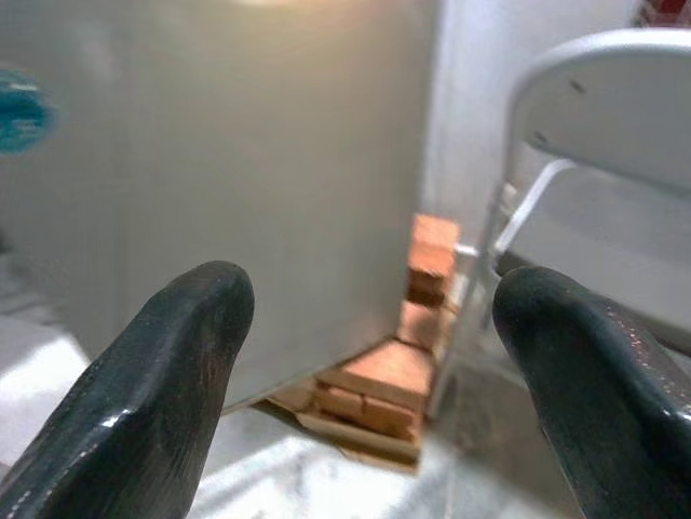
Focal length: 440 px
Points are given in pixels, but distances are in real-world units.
A straight line from pixel (186, 360) to pixel (127, 366) would be 0.8 centimetres long.
Measured in 3D, the distance from pixel (585, 297) to pixel (631, 450) is 2.4 centimetres.
Pixel (127, 366) appears at a camera distance of 6.1 centimetres.
Of pixel (334, 403) and pixel (631, 450), the shallower in depth is pixel (631, 450).
From the viewpoint of this photo, pixel (186, 360) is 6.6 centimetres away.
The range from the camera to pixel (180, 289) is 7.8 centimetres.
